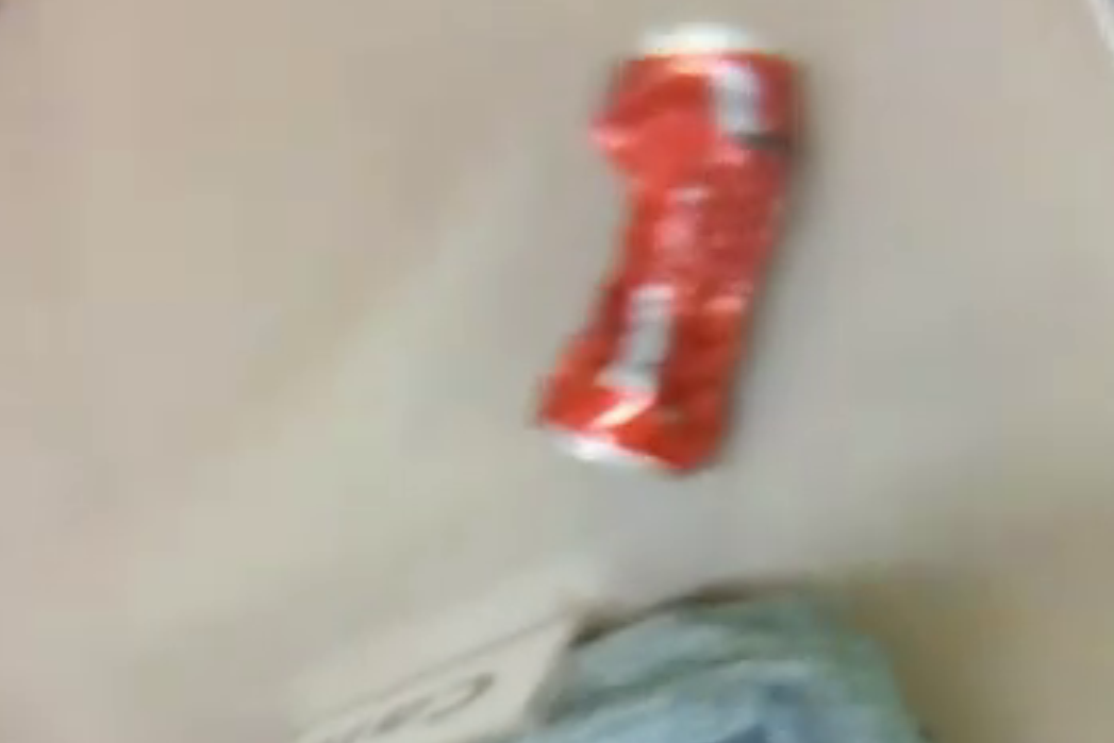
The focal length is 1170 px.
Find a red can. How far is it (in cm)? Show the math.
Position in the image: (665, 288)
Opposite edges: (632, 463), (718, 32)
Size in the image = √((718 - 632)² + (463 - 32)²) = 439 px
Physical size ≈ 12.5 cm
Distance from the camera = focal length × physical size / size in the image = 1170 × 12.5 / 439 = 33.3 cm
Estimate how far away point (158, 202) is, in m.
0.422
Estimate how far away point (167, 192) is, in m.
0.420
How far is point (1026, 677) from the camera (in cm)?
33.0
